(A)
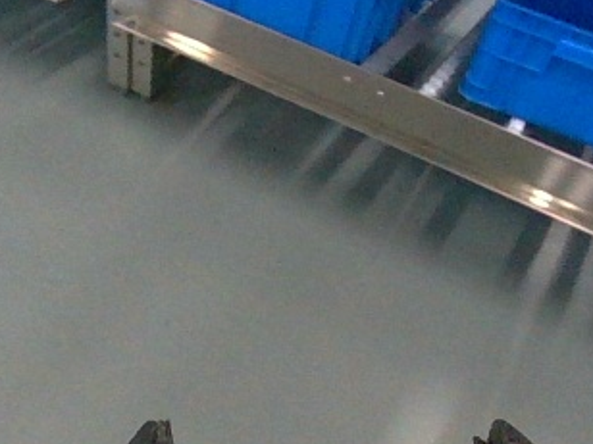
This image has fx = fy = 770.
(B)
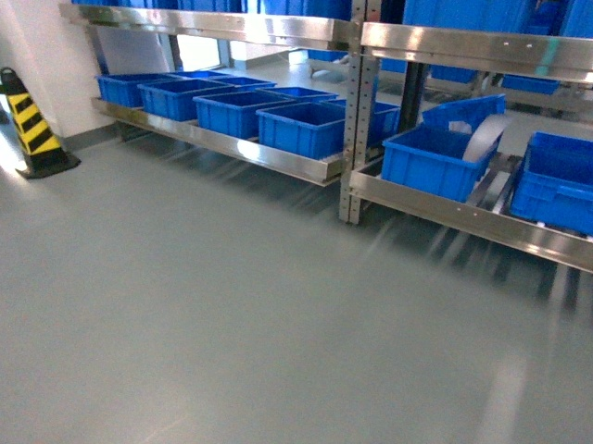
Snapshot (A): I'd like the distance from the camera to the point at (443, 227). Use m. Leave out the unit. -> 1.57
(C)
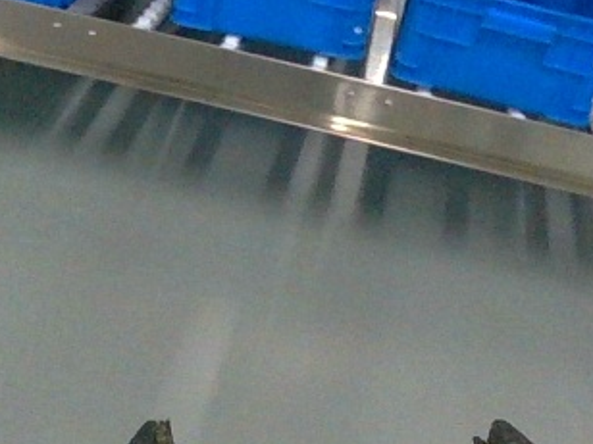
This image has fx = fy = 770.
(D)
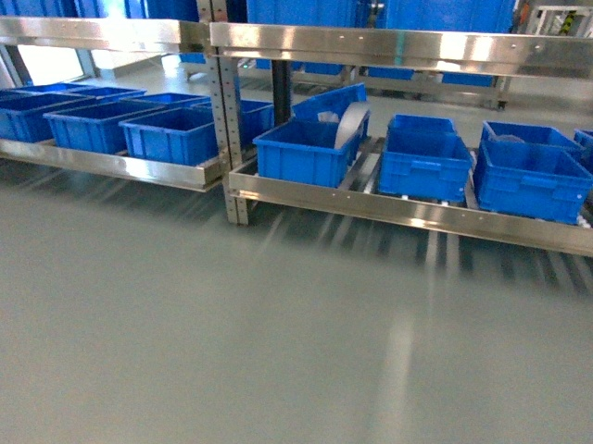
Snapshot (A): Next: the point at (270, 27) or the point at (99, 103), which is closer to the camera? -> point at (270, 27)
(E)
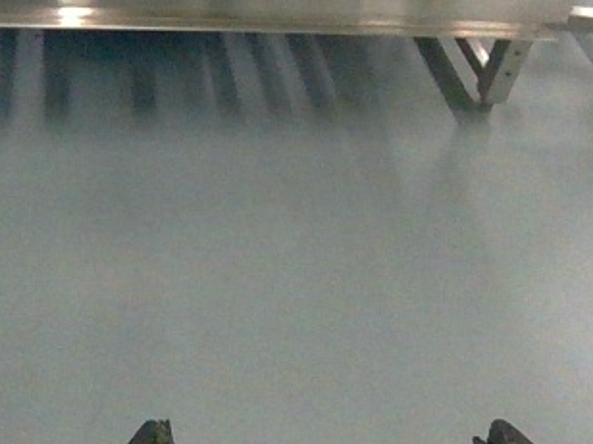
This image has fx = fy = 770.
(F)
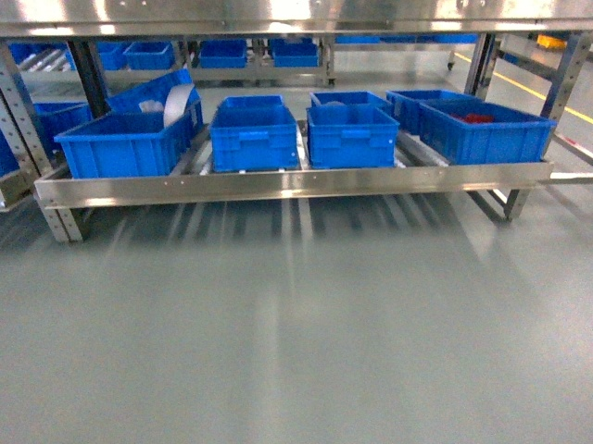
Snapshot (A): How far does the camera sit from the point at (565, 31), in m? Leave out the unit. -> 1.17
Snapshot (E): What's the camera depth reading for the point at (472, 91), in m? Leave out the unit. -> 1.73
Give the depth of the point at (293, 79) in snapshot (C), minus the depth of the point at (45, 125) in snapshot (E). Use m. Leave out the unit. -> -0.22
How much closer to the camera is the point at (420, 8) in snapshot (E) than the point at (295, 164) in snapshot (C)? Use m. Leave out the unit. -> 0.33
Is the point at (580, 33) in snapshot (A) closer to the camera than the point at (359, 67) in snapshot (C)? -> yes
